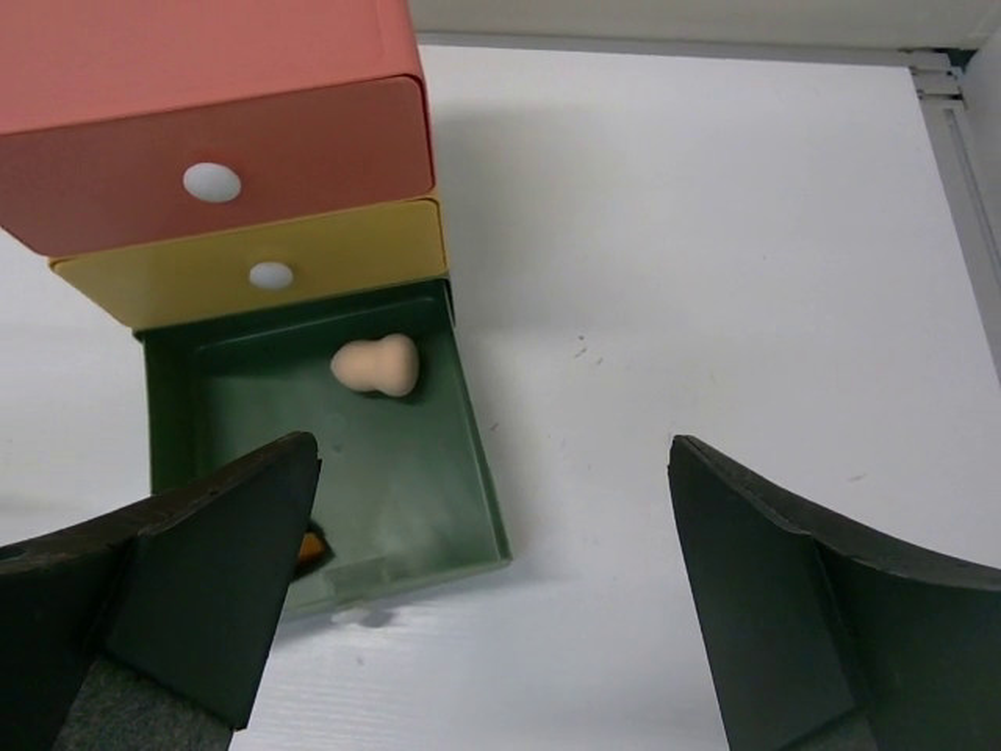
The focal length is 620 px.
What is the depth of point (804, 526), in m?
0.09
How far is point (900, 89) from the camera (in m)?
0.53
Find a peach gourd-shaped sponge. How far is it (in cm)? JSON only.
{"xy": [376, 368], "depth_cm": 39.4}
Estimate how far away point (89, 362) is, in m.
0.42
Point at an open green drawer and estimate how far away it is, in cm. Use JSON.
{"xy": [477, 470], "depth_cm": 39.4}
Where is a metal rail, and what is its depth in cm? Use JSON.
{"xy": [970, 188], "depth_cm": 50.2}
